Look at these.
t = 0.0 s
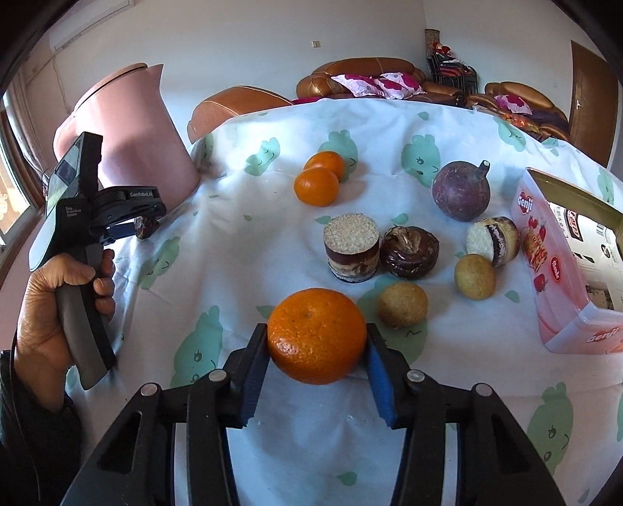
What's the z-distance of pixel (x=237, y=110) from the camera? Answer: 899 mm.
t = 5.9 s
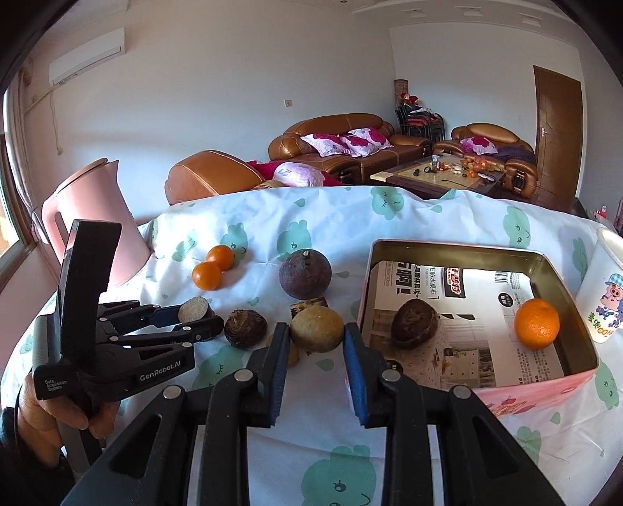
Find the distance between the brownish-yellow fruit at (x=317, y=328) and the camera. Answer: 112 mm.
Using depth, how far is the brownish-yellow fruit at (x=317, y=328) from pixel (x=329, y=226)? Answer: 188 mm.
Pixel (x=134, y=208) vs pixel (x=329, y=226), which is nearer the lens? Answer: Pixel (x=329, y=226).
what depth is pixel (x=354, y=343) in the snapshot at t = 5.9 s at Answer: 97 mm.
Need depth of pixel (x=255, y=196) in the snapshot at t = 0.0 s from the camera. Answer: 227 mm.
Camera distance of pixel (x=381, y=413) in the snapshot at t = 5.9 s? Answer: 62 mm.
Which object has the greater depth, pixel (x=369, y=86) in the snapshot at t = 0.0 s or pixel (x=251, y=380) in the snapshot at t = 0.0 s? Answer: Pixel (x=369, y=86) in the snapshot at t = 0.0 s.
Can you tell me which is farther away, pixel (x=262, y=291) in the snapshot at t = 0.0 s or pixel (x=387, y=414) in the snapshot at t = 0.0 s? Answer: Pixel (x=262, y=291) in the snapshot at t = 0.0 s.
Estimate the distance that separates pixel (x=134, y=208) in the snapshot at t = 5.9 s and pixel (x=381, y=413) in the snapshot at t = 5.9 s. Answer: 2445 mm.
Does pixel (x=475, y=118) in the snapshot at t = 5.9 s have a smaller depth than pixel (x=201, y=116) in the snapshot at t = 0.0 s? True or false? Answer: False.
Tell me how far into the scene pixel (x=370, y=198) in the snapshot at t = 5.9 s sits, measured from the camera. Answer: 273 mm.
